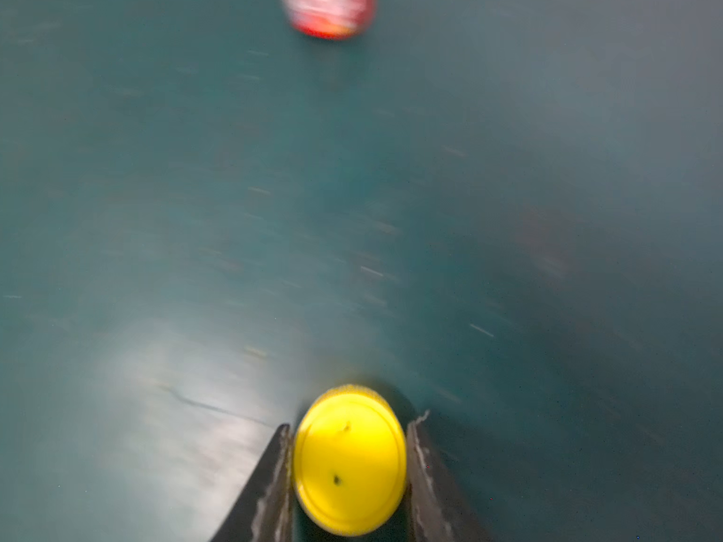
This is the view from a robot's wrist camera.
### Work out how far the point at [174, 190] is from the camera's viewpoint. A rough figure will do. Say it as you would aloud.
Twelve centimetres.

### I need to know which of the point at [531, 353] and the point at [163, 34] is farther from the camera.
The point at [163, 34].

### Report the point-to-point distance between the point at [174, 190] and the point at [515, 31]. A rough figure will do. Say it as you would aloud.
Sixteen centimetres.

### Depth reading at the point at [247, 4]? A rough figure will do. Say it as you would aloud.
Fourteen centimetres.

### Which is closer: the point at [288, 339], the point at [515, 31]?
The point at [288, 339].

